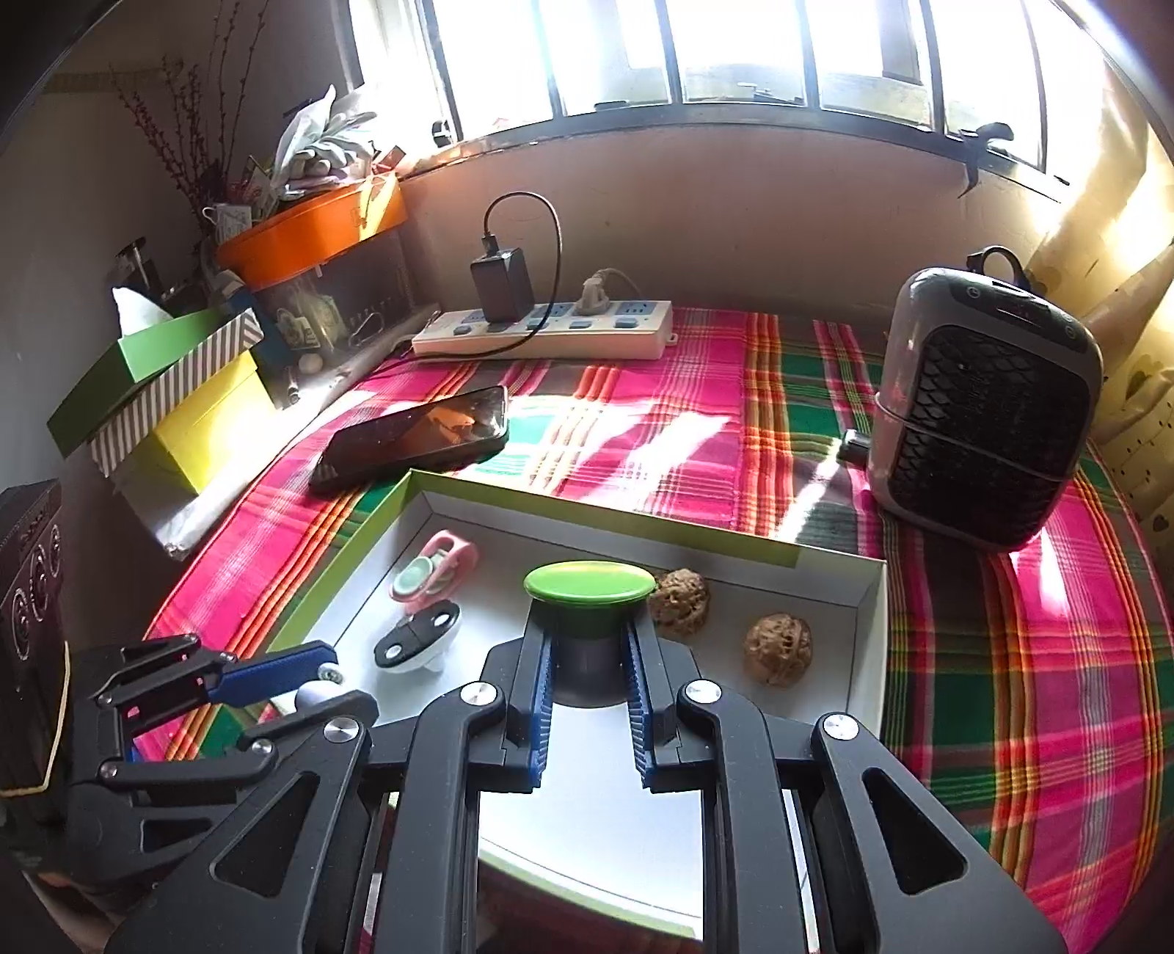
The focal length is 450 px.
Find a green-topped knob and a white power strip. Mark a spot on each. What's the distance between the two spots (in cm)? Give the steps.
Green-topped knob: at (580, 581), depth ≈ 11.0 cm
White power strip: at (633, 329), depth ≈ 34.8 cm
Offset in the image plane ≈ 15.8 cm
Depth offset = 34.8 − 11.0 = 23.8 cm
Straight-line distance = √(offset in the image plane² + depth offset²) = √(15.8² + 23.8²) = 28.6 cm
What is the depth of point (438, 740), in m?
0.07
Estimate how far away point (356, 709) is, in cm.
12.6
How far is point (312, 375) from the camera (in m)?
0.49
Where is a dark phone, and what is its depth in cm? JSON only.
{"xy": [454, 432], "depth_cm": 30.5}
